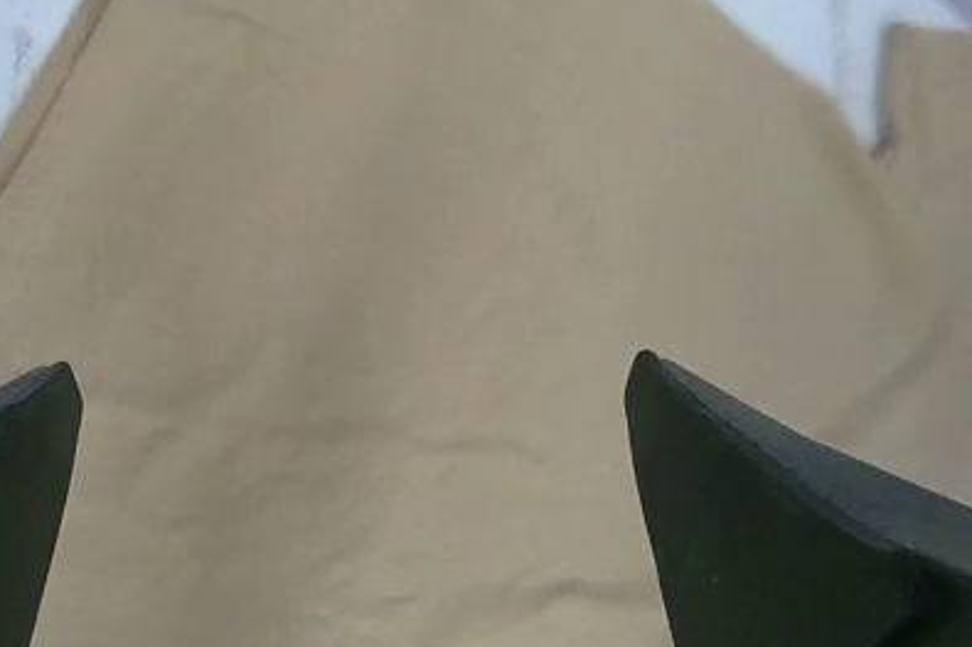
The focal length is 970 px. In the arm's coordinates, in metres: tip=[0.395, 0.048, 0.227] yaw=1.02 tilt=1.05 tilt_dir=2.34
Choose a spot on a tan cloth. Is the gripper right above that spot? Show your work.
Tan cloth: pixel (397, 151)
Spot straight below the gripper: (110, 385)
Gap right in the picture ~ 0.115 m
Gap up in the picture ~ 0.096 m
Picture right, in the arm's axes = (cos(yaw), sin(yaw)) = (cos(1.02), sin(1.02)) = (0.523, 0.852)
Picture up, in the arm's axes = (-sin(yaw), cos(yaw)) = (-0.852, 0.523)
Move = gap right * picture right + gap up * picture up = 0.115 * (0.523, 0.852) + 0.096 * (-0.852, 0.523) = (-0.022, 0.148) m
New position = tip + move = (0.395, 0.048) + (-0.022, 0.148) = (0.373, 0.196) m
Length of the move = sqrt((-0.022)**2 + 0.148**2) = 0.150 m
Lined up (within 0.02 m)? 0.150 >= 0.02, so no
